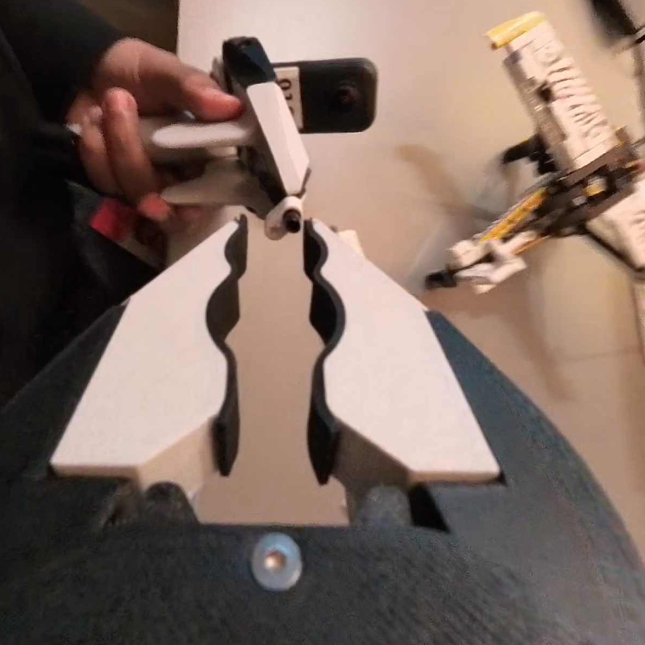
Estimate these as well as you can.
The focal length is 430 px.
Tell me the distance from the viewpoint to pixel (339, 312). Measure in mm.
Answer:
The camera is 95 millimetres from pixel (339, 312).
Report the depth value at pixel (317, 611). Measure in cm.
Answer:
It's about 5 centimetres away.
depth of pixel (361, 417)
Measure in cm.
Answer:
Pixel (361, 417) sits about 7 centimetres away.
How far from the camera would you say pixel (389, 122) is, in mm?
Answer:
Pixel (389, 122) sits about 375 millimetres away.
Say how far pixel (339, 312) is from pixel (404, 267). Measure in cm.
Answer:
They're about 29 centimetres apart.
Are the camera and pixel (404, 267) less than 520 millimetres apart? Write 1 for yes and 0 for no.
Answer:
1
